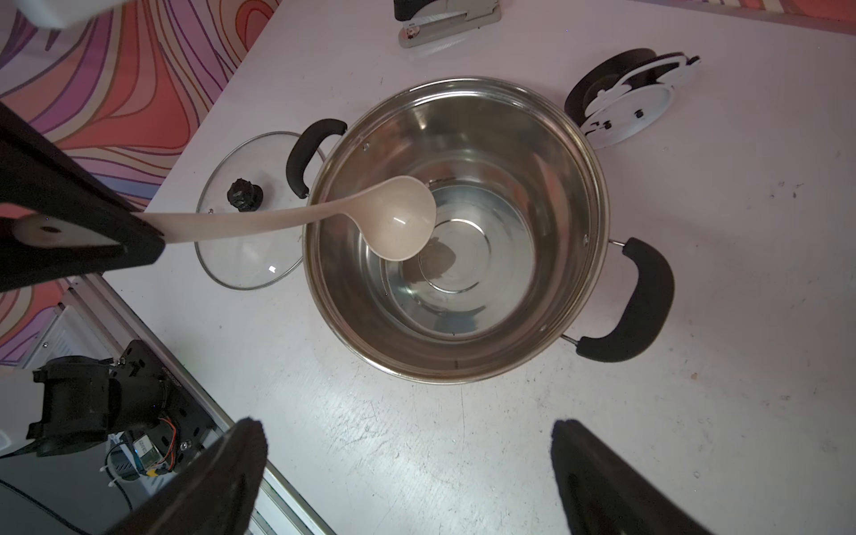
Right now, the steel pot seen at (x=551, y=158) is 26.2 centimeters from the gripper tips.
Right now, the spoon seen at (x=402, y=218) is 24.1 centimeters from the gripper tips.
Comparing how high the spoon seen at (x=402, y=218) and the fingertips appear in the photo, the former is higher.
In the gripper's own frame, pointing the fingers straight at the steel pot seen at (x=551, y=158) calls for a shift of 12.4 centimeters to the right and 4.8 centimeters up.
